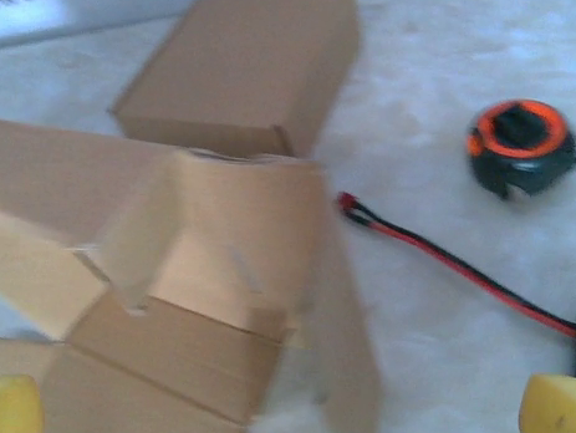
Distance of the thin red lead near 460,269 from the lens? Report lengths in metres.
about 0.263 metres
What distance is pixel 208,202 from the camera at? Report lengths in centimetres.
about 18.6 centimetres
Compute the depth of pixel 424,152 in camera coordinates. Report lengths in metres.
about 0.333 metres
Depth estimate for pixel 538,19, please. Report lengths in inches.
about 14.9 inches
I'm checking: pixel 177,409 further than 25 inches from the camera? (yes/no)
no
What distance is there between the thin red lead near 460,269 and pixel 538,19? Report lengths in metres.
about 0.236 metres
